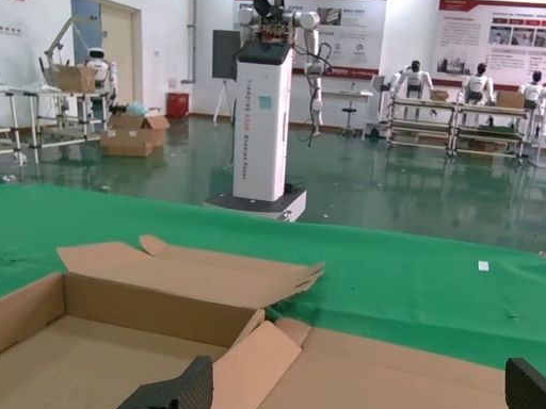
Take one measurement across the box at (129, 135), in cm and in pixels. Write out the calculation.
Physical size: about 72.4 cm
Edge pixels: (101, 135), (164, 135)
Size in pixels = 164 - 101 = 63 px
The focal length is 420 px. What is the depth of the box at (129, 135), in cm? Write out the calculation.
Depth = focal length * physical size / size in pixels = 420 * 72.4 / 63 = 482.7 cm
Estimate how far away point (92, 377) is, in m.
0.386
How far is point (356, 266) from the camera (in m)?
0.667
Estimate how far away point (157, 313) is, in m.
0.462
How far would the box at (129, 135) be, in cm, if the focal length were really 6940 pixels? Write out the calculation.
Depth = focal length * physical size / size in pixels = 6940 * 72.4 / 63 = 7975.5 cm
